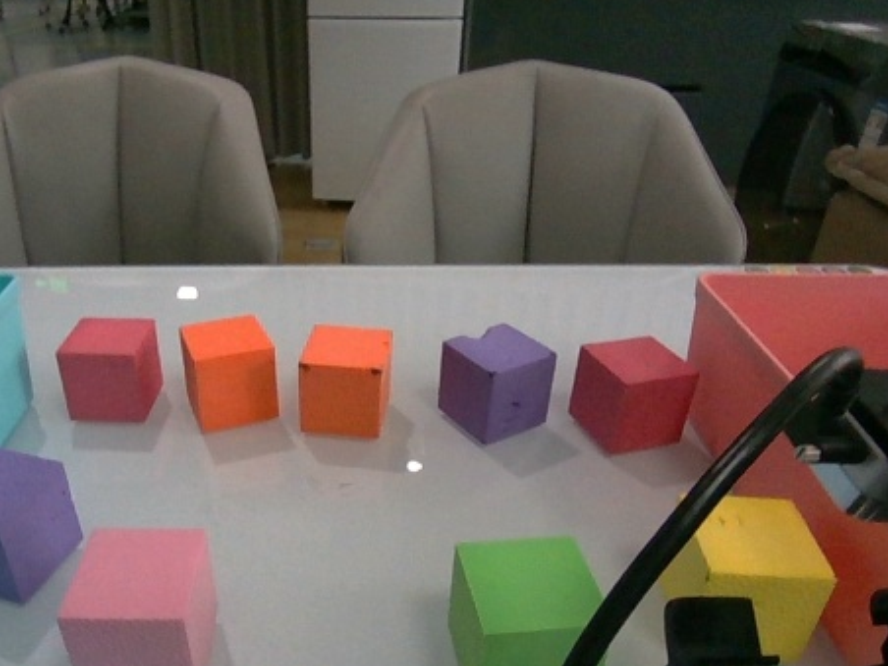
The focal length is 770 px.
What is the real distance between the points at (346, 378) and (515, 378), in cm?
11.9
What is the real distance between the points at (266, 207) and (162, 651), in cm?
71.8
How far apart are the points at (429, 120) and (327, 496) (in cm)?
64.8
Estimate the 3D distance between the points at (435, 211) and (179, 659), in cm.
78.7
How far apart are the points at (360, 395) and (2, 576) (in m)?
0.261
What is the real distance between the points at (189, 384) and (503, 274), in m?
0.616
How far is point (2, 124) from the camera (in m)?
0.995
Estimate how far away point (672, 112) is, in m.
0.973
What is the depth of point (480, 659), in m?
0.357
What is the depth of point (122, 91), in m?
1.018
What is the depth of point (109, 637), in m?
0.354
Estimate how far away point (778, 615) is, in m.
0.383
